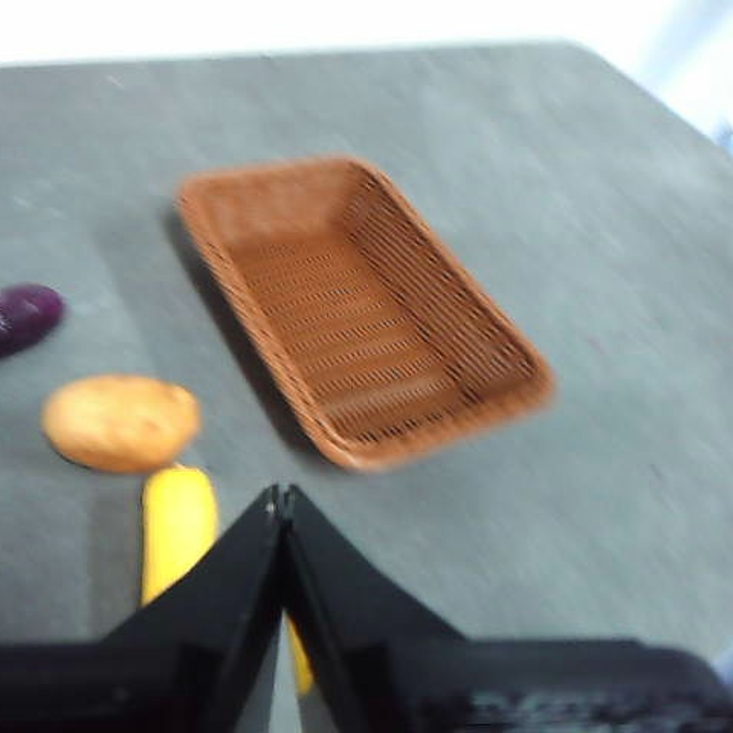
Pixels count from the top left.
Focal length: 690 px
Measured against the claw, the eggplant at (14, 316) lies left.
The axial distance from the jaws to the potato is 10.1 inches.
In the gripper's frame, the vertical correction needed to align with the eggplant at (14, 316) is 2.4 inches down.
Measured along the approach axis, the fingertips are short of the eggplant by 13.4 inches.
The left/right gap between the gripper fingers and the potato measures 3.7 inches to the left.
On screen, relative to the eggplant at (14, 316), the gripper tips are lower.
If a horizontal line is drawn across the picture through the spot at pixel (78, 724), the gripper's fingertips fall above it.
